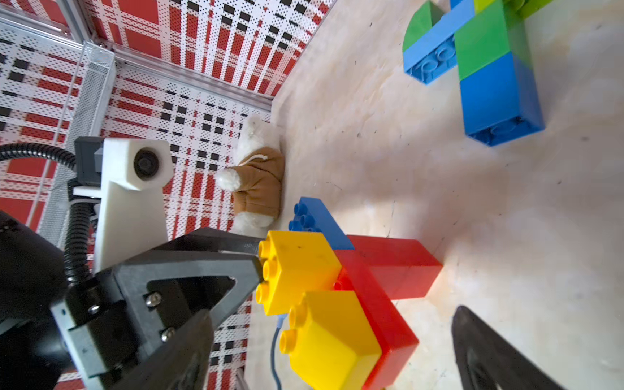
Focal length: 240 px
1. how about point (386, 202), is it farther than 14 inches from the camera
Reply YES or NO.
NO.
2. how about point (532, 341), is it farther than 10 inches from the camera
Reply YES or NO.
NO.
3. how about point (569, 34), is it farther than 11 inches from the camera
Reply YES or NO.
NO.
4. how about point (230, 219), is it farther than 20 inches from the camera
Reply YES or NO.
YES.
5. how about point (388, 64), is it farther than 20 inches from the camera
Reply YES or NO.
NO.
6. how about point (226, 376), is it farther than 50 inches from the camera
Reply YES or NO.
NO.
